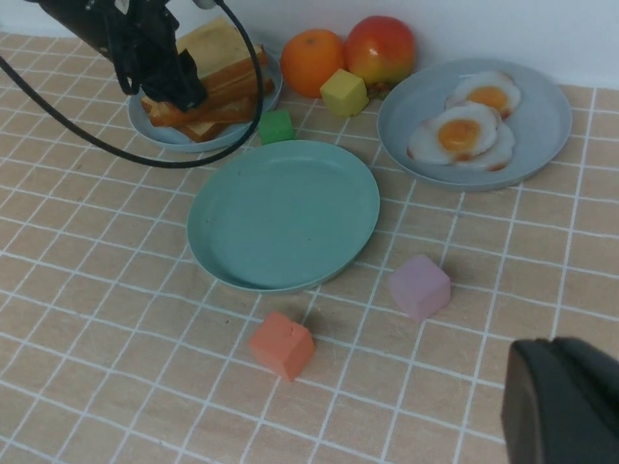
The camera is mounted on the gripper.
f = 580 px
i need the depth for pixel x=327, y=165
59.7 centimetres.
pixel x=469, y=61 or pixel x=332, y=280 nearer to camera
Pixel x=332, y=280.
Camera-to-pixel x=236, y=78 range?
61.1 centimetres.
